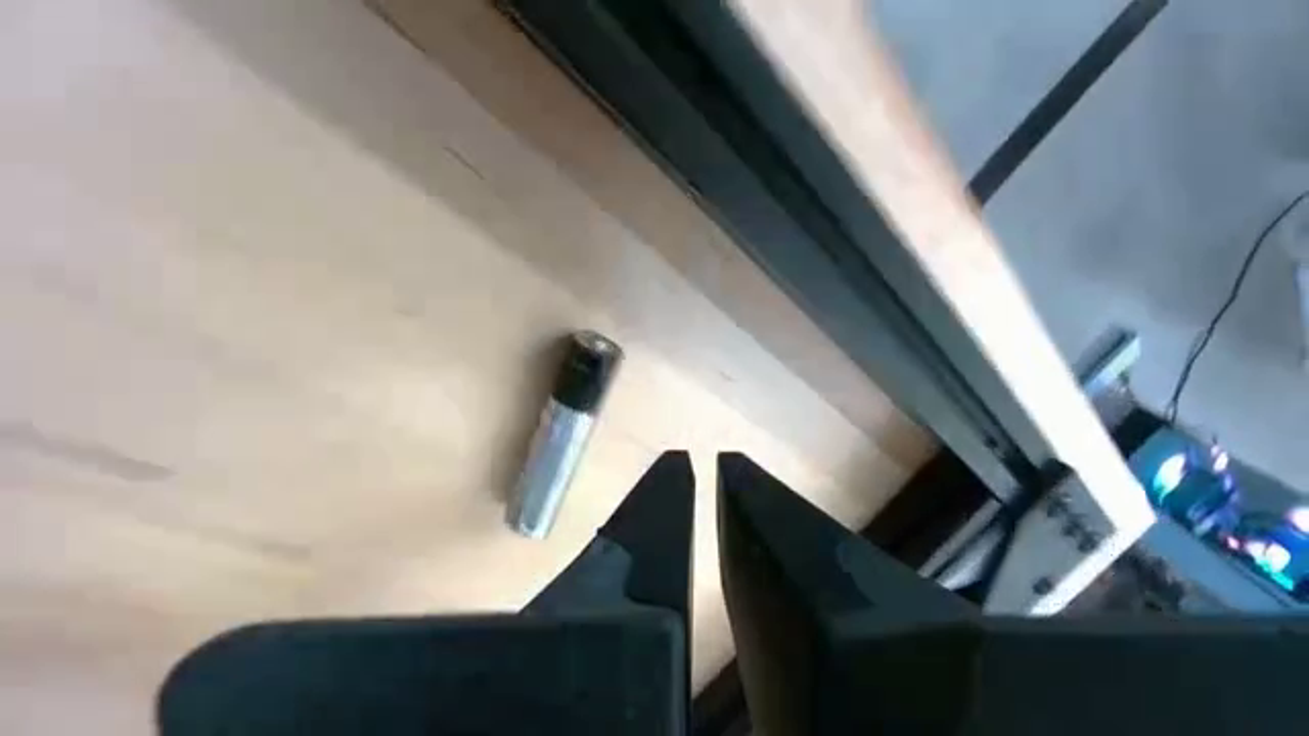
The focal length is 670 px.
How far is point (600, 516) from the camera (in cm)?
15.3
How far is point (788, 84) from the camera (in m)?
0.098
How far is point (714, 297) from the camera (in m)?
0.134
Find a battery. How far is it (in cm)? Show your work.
Location: (594, 358)
Edges: (538, 426), (586, 443)
Size in pixels = sqrt((586 - 538)^2 + (443 - 426)^2) = 51 px
Physical size: about 1.0 cm
Depth = focal length * physical size / size in pixels = 670 * 1.0 / 51 = 13.1 cm
